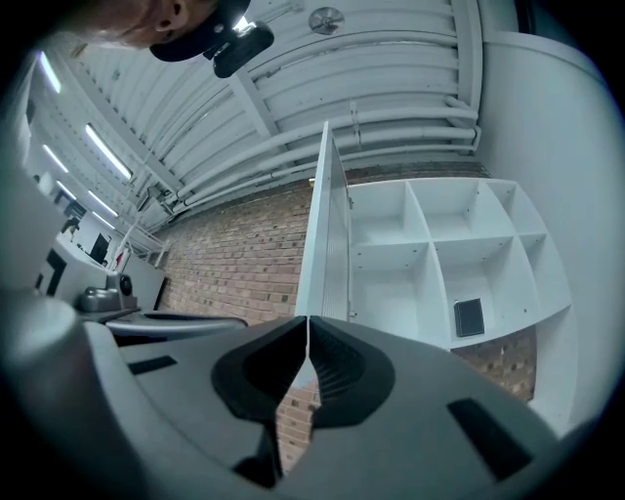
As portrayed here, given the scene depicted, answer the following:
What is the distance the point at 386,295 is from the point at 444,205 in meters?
0.569

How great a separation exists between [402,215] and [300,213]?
70.7 cm

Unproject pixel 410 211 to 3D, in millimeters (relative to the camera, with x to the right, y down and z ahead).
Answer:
(424, -150, 553)

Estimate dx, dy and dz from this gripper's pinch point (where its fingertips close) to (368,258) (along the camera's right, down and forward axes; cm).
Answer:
(22.2, -0.8, 42.6)

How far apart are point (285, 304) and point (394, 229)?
2.307 ft

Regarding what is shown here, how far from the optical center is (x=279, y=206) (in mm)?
1239

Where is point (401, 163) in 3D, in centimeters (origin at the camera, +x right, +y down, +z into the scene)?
(77.5, -71.1, 105.3)

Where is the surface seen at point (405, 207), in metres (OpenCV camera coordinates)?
(0.440, -0.182, 0.610)

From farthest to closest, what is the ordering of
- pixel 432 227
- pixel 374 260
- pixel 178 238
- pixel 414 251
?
pixel 178 238 → pixel 432 227 → pixel 374 260 → pixel 414 251

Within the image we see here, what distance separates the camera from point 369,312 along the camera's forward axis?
556 mm

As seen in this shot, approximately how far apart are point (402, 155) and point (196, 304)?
212.0cm

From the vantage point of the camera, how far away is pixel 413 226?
53.6 cm

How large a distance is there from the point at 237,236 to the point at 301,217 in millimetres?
607

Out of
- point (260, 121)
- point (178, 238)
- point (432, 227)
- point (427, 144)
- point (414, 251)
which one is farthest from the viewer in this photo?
point (178, 238)

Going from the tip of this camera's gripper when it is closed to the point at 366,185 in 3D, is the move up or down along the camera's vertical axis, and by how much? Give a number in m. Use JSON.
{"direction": "up", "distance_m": 0.327}

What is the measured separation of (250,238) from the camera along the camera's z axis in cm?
114.6

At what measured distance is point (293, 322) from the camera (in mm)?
99

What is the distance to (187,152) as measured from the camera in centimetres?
140.6

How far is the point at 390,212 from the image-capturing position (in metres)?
0.719

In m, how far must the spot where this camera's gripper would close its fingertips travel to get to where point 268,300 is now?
0.802

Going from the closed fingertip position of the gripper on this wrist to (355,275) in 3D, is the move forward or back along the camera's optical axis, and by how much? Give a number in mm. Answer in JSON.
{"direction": "forward", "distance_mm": 547}

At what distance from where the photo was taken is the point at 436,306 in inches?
13.44

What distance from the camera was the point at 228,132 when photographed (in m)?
1.236

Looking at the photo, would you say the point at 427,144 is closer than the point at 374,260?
No

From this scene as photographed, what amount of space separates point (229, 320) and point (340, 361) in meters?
0.088
